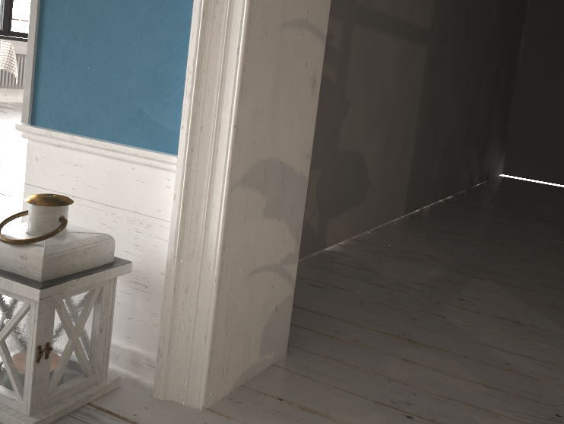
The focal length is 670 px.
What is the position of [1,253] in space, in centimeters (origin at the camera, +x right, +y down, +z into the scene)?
(-62, 9, 154)

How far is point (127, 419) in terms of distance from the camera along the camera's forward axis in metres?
1.62

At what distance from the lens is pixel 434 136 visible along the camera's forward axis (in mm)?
4559

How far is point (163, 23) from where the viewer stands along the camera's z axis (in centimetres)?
164

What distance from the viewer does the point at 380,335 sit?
7.50ft

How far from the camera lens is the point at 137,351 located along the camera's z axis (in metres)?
1.79

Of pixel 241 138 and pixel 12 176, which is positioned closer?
pixel 241 138

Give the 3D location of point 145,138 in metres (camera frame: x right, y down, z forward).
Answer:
(-0.34, -0.19, 1.71)

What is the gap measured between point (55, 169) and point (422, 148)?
294 centimetres

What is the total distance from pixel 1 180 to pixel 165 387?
2656mm

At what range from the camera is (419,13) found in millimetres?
3813

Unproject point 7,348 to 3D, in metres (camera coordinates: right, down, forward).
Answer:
(-0.61, 0.30, 1.58)

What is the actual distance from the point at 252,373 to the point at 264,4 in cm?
98

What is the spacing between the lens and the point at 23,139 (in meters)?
5.53

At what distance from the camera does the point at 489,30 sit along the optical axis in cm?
541

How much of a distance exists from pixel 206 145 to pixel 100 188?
382 millimetres

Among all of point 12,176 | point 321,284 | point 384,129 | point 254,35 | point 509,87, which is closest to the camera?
point 254,35

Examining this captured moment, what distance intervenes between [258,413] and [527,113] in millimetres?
6011

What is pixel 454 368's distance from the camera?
2.09m

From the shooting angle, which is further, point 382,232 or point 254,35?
point 382,232

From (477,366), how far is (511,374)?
0.10 metres

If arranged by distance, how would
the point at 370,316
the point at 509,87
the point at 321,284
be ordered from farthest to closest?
the point at 509,87
the point at 321,284
the point at 370,316

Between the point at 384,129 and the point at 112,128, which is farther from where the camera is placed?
the point at 384,129
